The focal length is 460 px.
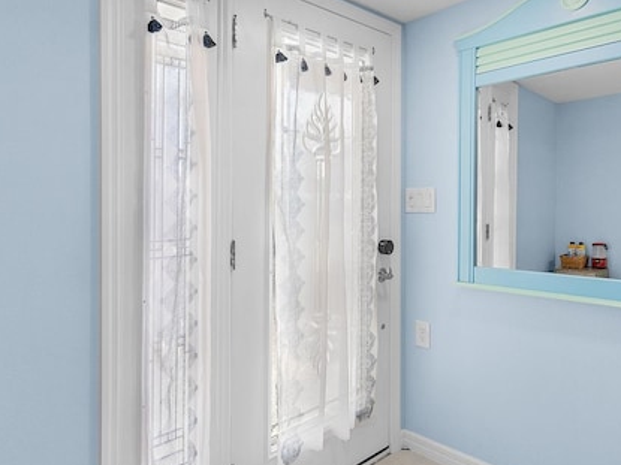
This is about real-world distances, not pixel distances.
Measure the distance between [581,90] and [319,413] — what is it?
5.77 ft

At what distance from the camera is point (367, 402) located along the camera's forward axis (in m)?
2.28

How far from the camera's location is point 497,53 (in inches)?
80.1

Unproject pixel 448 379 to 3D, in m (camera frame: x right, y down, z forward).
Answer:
(0.70, 0.74, 2.31)

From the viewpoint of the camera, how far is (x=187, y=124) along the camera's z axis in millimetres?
1588

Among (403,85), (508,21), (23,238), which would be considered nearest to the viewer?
(23,238)

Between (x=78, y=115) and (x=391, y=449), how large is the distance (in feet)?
7.07

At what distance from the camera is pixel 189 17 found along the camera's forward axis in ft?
5.22

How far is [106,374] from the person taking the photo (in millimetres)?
1465

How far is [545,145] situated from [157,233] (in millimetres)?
1627

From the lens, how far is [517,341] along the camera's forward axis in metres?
2.04

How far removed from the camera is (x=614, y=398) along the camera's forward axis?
5.76ft

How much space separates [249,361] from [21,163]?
1.04m

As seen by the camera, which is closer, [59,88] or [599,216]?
[59,88]

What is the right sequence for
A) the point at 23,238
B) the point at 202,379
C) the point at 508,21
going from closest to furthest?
the point at 23,238 → the point at 202,379 → the point at 508,21

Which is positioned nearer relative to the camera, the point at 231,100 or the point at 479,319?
the point at 231,100

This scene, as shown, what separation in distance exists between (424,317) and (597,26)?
1527 mm

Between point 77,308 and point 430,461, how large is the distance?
6.13 feet

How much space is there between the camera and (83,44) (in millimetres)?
1400

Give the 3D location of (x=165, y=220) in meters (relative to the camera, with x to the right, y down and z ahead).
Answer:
(-0.48, -0.04, 1.55)

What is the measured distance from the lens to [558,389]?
1913mm

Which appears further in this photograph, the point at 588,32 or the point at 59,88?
the point at 588,32

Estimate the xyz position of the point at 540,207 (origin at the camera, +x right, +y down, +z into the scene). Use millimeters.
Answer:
(1014, -113, 1960)
